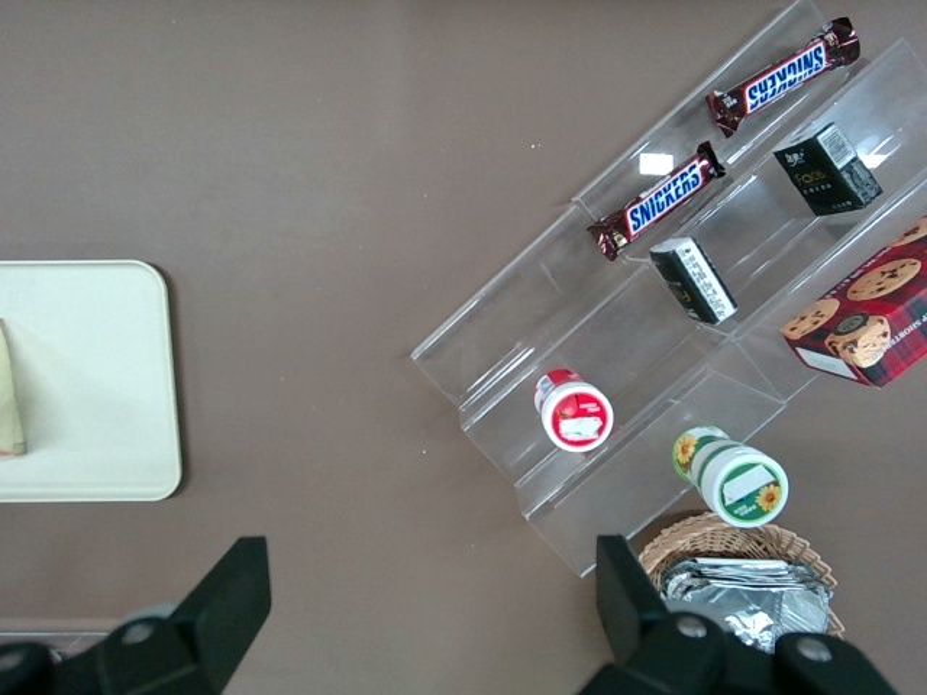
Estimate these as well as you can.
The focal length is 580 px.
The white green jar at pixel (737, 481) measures 48 millimeters across.
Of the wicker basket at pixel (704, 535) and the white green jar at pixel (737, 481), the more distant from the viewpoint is the wicker basket.
